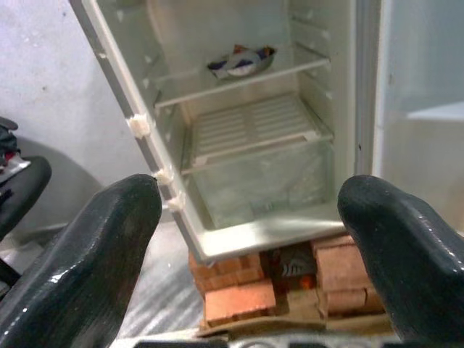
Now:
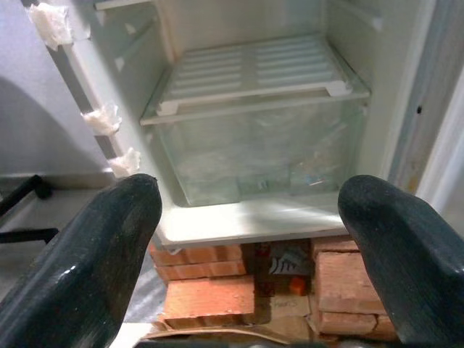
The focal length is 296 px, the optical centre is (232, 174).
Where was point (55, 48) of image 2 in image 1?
[141, 138]
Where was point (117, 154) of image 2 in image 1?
[172, 196]
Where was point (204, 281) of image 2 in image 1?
[233, 288]
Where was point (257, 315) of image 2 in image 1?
[278, 308]
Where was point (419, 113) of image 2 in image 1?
[360, 149]
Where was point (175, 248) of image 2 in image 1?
[210, 261]
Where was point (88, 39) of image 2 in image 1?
[155, 127]
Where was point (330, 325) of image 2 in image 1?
[333, 303]
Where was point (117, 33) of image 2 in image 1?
[164, 117]
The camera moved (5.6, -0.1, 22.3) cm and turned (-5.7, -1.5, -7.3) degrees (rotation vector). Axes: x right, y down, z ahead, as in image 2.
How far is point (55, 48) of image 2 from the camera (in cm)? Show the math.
In image 1: (141, 138)
Lens distortion: small
Corrected for the turn = (141, 138) rotated by (5.7, 1.5, 7.3) degrees = (155, 97)
Shift in x = 155 - 55 = 100 px
Pixels from centre = 155 - 232 = -77 px
Depth = (focal length · move right - pixels from centre · move ahead) / shift = (296 · 5.6 - (-77) · 22.3) / 100 = (1657.6 - (-1717.1)) / 100 = 3374.7 / 100 = 33.7 cm
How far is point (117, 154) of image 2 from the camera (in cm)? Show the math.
In image 1: (172, 196)
Lens distortion: small
Corrected for the turn = (172, 196) rotated by (5.7, 1.5, 7.3) degrees = (180, 159)
Shift in x = 180 - 117 = 63 px
Pixels from centre = 180 - 232 = -52 px
Depth = (focal length · move right - pixels from centre · move ahead) / shift = (296 · 5.6 - (-52) · 22.3) / 63 = (1657.6 - (-1159.6)) / 63 = 2817.2 / 63 = 44.7 cm
